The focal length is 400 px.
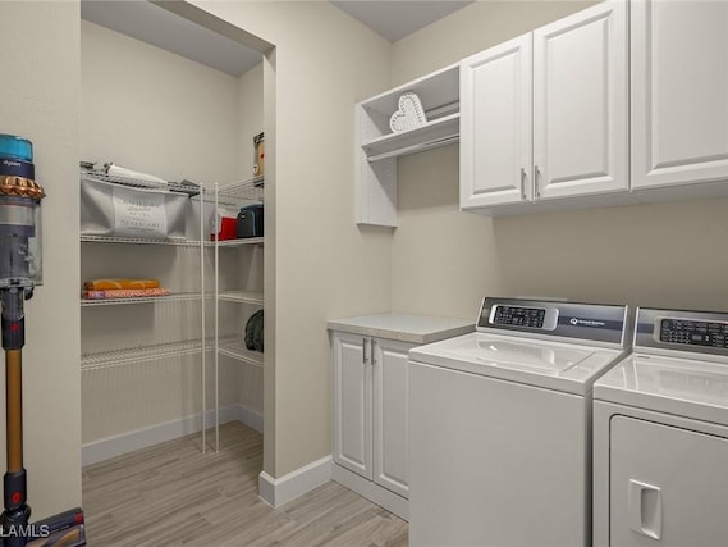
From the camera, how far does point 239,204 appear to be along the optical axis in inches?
120

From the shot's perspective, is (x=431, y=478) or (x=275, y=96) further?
(x=275, y=96)

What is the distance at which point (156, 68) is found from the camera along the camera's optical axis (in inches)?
110

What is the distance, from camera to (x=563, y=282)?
1.96 m

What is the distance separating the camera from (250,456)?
2.58 meters

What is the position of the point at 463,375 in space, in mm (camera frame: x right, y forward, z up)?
(359, 1433, -367)

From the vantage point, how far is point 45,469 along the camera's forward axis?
1.33m

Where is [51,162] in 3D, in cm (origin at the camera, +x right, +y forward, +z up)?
(-102, 133, 36)

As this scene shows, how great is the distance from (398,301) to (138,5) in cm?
234

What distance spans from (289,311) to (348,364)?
1.43 ft

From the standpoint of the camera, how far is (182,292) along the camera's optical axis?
9.43ft

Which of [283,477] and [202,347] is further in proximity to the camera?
[202,347]

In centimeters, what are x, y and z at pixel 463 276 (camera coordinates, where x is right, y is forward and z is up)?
(58, 234, -2)

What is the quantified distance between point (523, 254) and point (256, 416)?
222cm

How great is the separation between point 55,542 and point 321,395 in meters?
1.26

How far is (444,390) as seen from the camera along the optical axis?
4.87ft

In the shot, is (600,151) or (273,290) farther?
(273,290)

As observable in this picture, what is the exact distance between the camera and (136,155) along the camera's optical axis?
8.86ft

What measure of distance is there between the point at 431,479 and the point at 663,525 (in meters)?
0.73

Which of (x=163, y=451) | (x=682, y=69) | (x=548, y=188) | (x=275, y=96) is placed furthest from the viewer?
(x=163, y=451)

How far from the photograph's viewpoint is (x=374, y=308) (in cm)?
257

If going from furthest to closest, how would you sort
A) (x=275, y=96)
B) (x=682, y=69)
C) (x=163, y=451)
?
(x=163, y=451) → (x=275, y=96) → (x=682, y=69)

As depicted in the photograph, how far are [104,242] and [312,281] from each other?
54.3 inches
